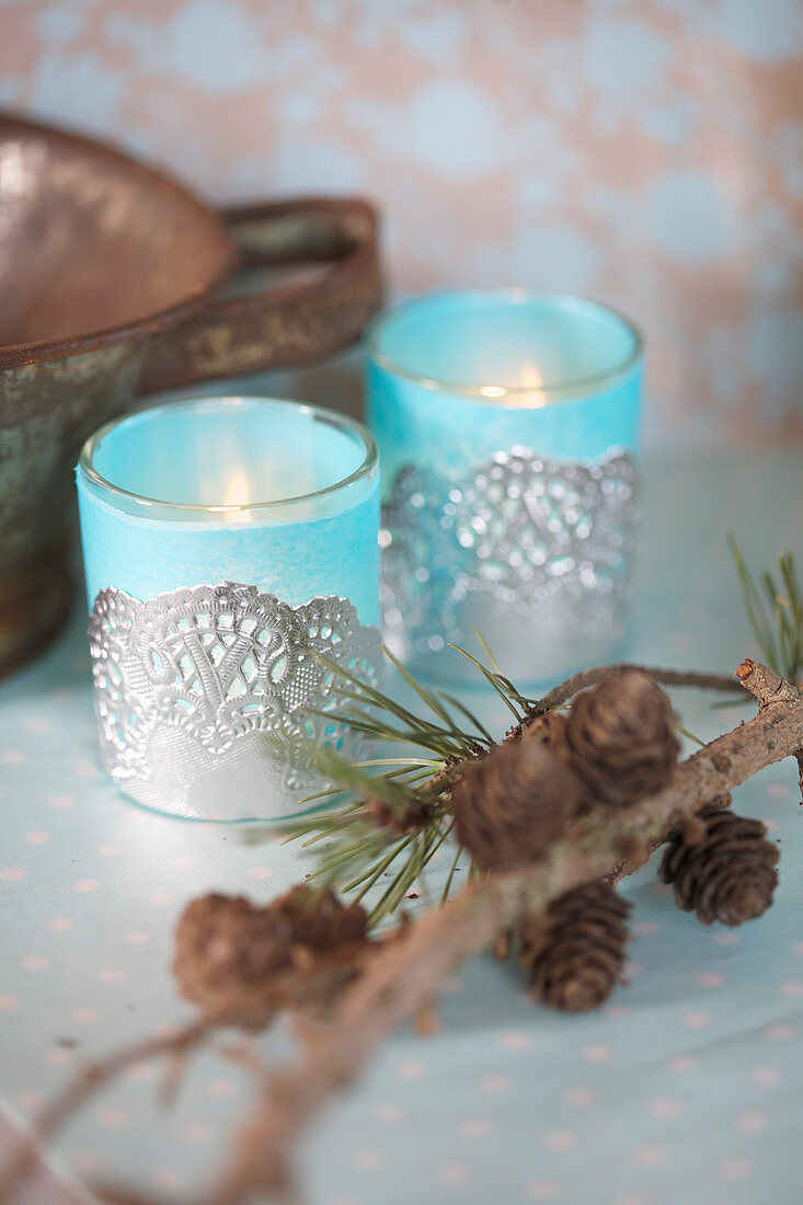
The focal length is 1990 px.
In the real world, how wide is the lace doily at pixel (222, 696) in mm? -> 61
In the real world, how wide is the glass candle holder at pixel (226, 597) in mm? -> 63
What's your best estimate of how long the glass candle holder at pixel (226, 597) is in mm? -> 91
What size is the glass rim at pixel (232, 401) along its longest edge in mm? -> 67
